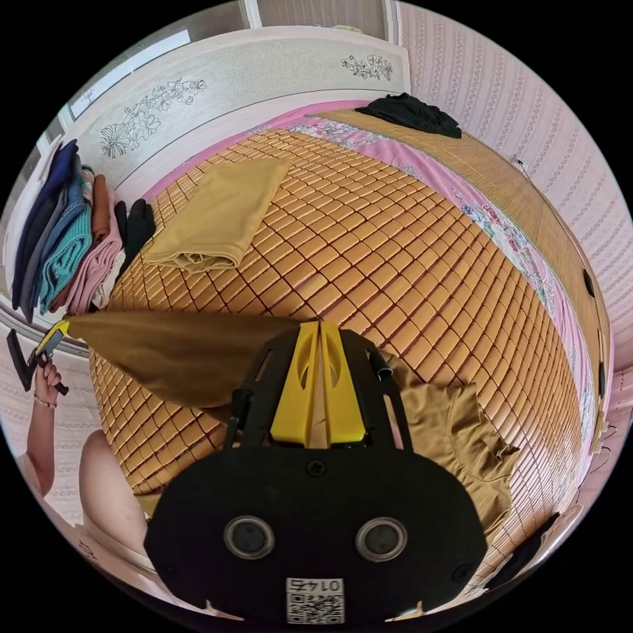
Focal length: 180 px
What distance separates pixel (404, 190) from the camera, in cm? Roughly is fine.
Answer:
26
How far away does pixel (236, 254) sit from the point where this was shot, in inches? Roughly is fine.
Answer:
8
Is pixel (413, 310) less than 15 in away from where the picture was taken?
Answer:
Yes
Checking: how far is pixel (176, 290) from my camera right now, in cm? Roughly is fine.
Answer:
22
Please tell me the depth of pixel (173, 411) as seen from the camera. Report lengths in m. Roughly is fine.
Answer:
0.18
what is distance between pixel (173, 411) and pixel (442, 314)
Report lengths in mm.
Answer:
355
